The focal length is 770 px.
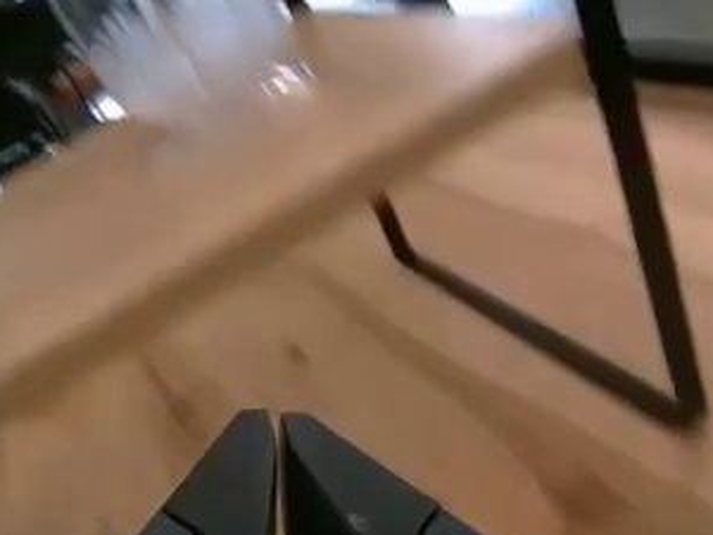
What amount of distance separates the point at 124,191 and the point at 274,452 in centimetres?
17.4

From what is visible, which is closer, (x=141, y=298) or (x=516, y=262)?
(x=141, y=298)

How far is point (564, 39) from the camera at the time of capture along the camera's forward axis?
20.9 centimetres

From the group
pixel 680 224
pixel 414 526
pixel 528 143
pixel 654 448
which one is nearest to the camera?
pixel 414 526

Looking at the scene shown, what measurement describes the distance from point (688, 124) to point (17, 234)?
362 mm

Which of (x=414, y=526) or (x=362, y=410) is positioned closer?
(x=414, y=526)

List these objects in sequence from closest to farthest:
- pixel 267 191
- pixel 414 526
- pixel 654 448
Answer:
pixel 414 526, pixel 267 191, pixel 654 448

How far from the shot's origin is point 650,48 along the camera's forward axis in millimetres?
530

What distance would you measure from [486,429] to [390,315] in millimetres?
106

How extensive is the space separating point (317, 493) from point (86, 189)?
0.683 ft

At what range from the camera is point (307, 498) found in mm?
85

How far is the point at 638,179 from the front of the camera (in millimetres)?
235

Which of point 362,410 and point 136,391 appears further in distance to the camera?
point 136,391

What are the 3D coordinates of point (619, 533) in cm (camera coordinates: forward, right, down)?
(25.7, 8.1, 8.4)

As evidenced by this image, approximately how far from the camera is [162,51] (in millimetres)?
228

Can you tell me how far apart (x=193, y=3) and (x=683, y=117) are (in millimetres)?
331

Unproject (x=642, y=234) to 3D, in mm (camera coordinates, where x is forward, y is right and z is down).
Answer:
(245, 82, -9)

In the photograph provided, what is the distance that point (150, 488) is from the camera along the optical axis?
0.355 meters

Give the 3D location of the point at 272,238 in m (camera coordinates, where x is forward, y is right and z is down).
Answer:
(0.188, -0.021, -0.007)

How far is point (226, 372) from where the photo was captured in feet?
1.363

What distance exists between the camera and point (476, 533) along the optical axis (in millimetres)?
73

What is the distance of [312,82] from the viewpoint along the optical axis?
261 millimetres

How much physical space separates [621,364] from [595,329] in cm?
2.6
